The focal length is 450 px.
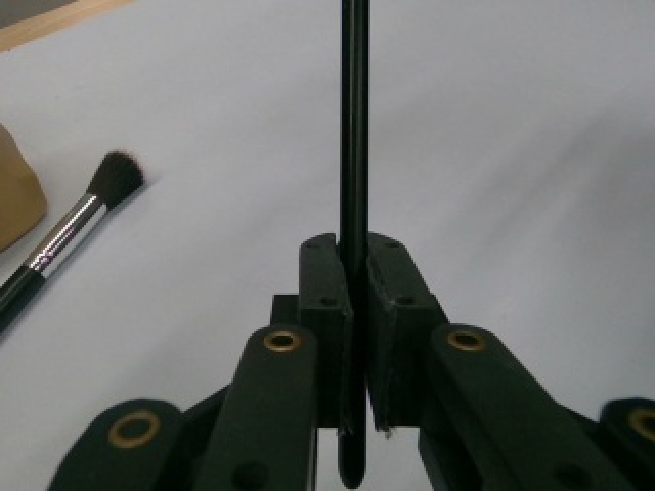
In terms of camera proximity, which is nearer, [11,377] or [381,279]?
[381,279]

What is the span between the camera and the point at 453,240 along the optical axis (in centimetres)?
21.3

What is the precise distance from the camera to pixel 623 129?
0.264m

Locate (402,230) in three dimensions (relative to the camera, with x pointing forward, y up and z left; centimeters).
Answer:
(21.7, 0.7, -3.6)

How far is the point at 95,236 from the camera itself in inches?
8.39

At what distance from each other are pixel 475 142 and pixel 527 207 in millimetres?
53

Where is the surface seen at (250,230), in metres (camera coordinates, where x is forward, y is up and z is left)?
(0.216, 0.008, 0.038)

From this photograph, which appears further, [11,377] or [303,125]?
[303,125]

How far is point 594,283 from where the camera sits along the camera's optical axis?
0.199 m

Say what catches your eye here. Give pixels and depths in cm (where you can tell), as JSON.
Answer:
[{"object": "thicker black makeup brush", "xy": [23, 285], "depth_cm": 18.5}, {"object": "thin black brush", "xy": [355, 131]}]

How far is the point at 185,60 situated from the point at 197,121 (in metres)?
0.078

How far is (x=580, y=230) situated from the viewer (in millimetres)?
217

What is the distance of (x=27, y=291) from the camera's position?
7.31 inches

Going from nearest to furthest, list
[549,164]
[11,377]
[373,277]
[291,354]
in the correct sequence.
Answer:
[291,354]
[373,277]
[11,377]
[549,164]

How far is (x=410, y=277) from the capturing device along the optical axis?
0.279 ft

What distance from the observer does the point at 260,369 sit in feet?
0.209

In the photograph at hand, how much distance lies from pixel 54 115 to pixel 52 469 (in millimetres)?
220

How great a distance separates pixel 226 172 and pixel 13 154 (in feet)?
0.329
